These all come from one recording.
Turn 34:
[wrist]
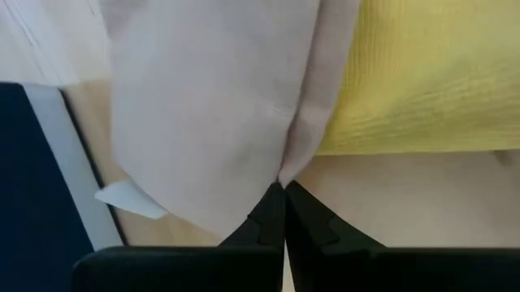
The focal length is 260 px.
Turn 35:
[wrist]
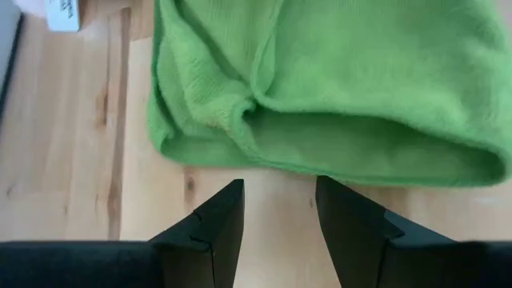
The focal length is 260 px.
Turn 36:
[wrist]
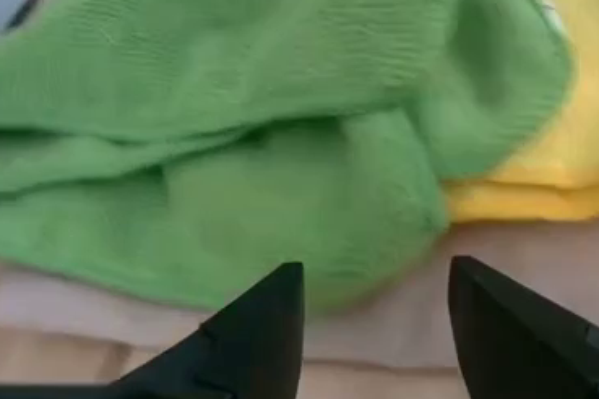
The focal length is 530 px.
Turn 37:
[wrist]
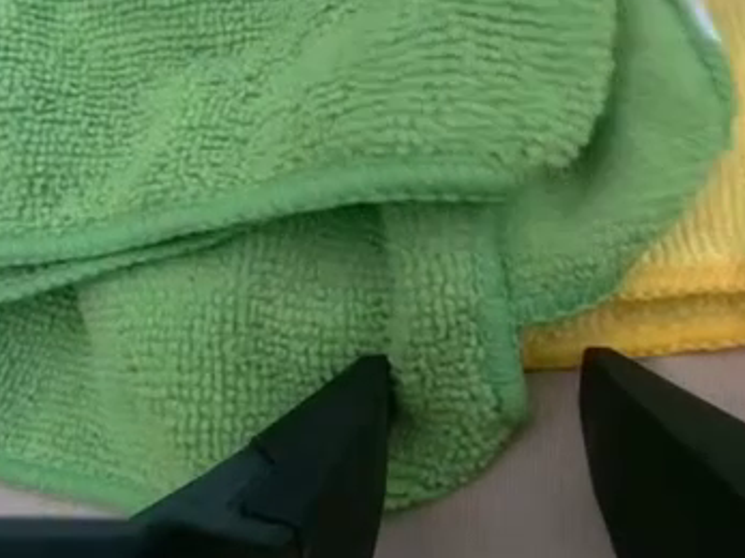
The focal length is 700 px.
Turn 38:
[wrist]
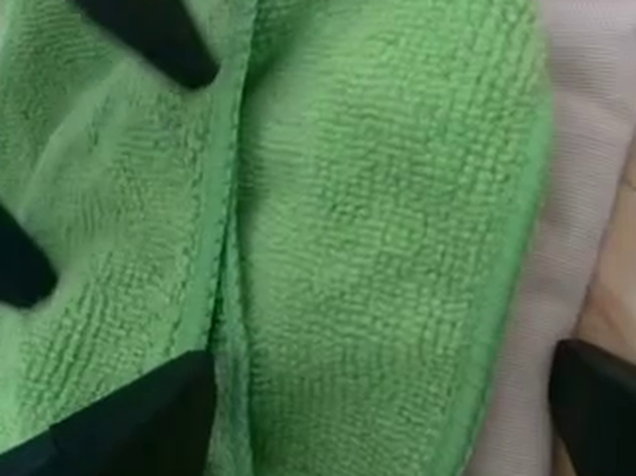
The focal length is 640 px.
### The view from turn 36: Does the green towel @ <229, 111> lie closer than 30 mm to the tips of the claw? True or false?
false

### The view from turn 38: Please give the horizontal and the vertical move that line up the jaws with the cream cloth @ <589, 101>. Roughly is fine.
right: 36 mm / up: 44 mm

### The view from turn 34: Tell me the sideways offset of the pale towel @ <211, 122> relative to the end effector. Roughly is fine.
left: 37 mm

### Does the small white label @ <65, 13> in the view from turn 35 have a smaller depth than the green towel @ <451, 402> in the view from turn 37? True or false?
false

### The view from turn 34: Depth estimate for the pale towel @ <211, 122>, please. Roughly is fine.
about 137 mm

